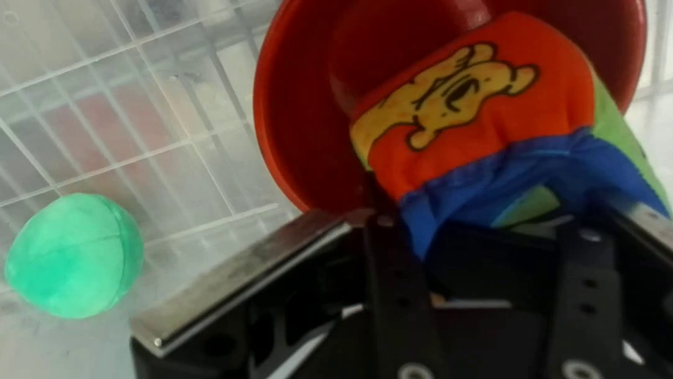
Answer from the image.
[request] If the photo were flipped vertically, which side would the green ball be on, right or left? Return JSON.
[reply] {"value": "left"}
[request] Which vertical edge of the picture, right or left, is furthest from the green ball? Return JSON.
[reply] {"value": "right"}
